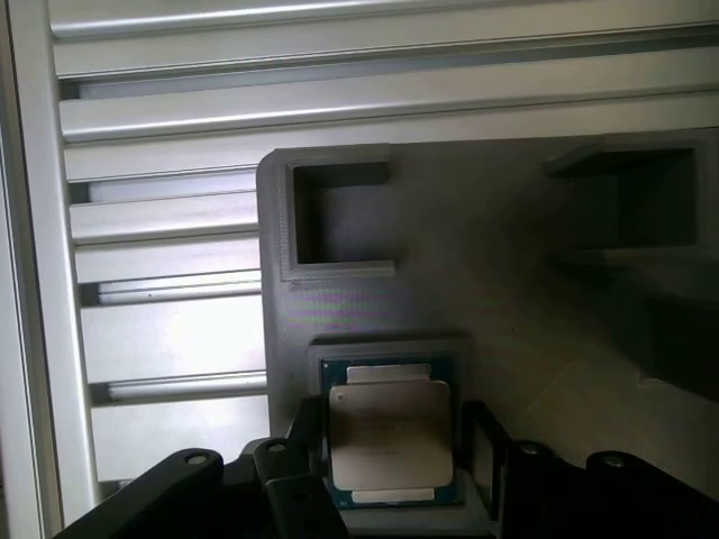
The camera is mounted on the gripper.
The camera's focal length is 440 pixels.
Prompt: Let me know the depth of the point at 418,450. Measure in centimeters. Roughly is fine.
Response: The depth is 15 cm.

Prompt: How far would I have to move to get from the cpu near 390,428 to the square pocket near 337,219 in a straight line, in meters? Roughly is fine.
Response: About 0.07 m, straight-line.

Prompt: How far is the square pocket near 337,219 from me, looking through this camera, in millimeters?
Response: About 160 mm.

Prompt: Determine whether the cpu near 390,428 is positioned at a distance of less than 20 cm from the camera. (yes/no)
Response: yes

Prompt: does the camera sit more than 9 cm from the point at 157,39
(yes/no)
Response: yes

